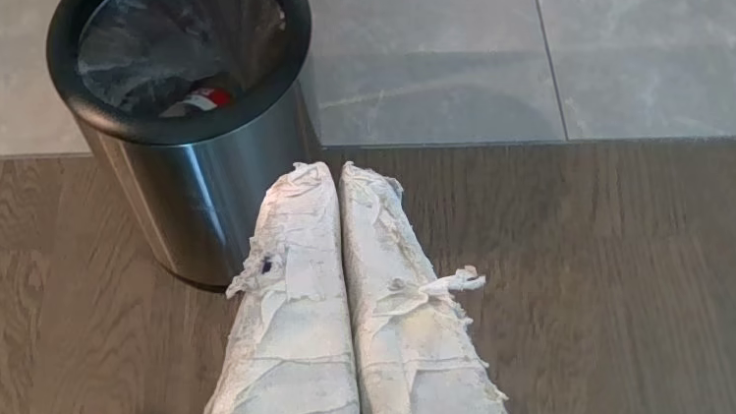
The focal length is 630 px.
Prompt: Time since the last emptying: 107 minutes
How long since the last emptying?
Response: It has been 107 minutes since the last emptying.

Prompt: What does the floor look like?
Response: It has brown wood-look boards next to large grey tiles.

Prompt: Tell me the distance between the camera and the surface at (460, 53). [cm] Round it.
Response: 93

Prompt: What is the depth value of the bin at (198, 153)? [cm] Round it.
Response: 47

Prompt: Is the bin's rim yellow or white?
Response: Black

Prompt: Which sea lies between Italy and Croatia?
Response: The Adriatic Sea

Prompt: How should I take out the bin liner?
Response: Gather its edges together and lift it straight up so nothing spills.

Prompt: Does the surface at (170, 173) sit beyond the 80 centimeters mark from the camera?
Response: No.

